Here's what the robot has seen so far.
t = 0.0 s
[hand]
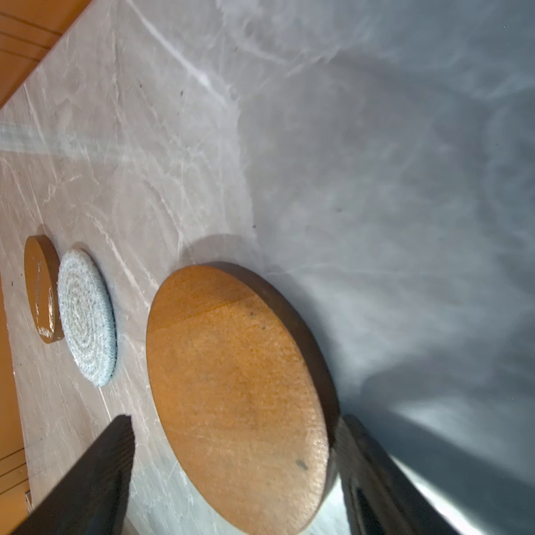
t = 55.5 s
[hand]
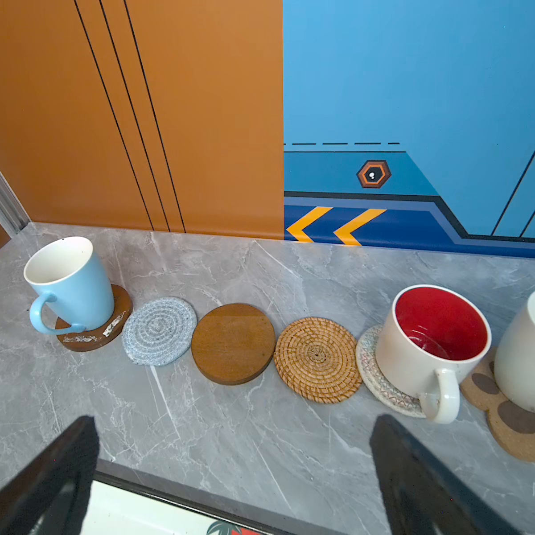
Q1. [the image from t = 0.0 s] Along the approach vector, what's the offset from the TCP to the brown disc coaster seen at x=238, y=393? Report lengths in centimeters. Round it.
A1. 2cm

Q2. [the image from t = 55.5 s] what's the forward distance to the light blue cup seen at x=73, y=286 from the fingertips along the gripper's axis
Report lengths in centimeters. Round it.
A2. 25cm

